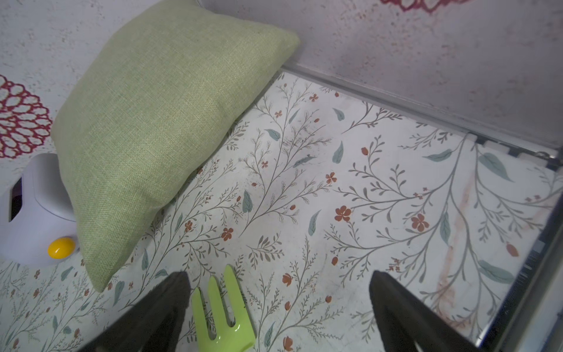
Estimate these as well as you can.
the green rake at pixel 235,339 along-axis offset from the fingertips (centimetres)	5.8
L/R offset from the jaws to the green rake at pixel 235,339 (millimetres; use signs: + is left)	+50
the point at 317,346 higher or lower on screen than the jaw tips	lower
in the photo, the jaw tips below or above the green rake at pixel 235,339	above
